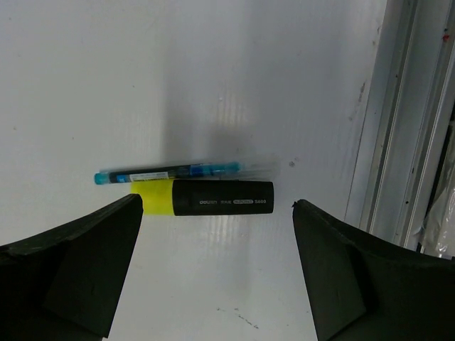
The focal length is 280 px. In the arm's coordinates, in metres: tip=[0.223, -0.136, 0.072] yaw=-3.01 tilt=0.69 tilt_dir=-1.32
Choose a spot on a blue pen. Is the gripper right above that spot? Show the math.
Blue pen: at (202, 170)
Going straight down, the gripper lands at: (227, 181)
Gap right in the picture ≈ -0.018 m
Gap up in the picture ≈ 0.008 m
Picture right, in the arm's axes = (cos(yaw), sin(yaw)) = (cos(-3.01), sin(-3.01)) = (-0.991, -0.131)
Picture up, in the arm's axes = (-sin(yaw), cos(yaw)) = (0.131, -0.991)
Move = gap right × picture right + gap up × picture up = -0.018 × (-0.991, -0.131) + 0.008 × (0.131, -0.991) = (0.019, -0.006) m
Target = tip + move = (0.223, -0.136) + (0.019, -0.006) = (0.242, -0.142) m
Length of the move = √(0.019² + (-0.006)²) = 0.01992 m
Lined up (within 0.02 m)? 0.01992 < 0.02, so yes
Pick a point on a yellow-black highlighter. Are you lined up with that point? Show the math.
Yellow-black highlighter: at (165, 197)
Going straight down, the gripper lands at: (227, 181)
Gap right in the picture ≈ -0.045 m
Gap up in the picture ≈ -0.010 m
Picture right, in the arm's axes = (cos(yaw), sin(yaw)) = (cos(-3.01), sin(-3.01)) = (-0.991, -0.131)
Picture up, in the arm's axes = (-sin(yaw), cos(yaw)) = (0.131, -0.991)
Move = gap right × picture right + gap up × picture up = -0.045 × (-0.991, -0.131) + (-0.010) × (0.131, -0.991) = (0.043, 0.016) m
Target = tip + move = (0.223, -0.136) + (0.043, 0.016) = (0.266, -0.120) m
Length of the move = √(0.043² + 0.016²) = 0.046 m
Lined up (within 0.02 m)? 0.046 ≥ 0.02, so no
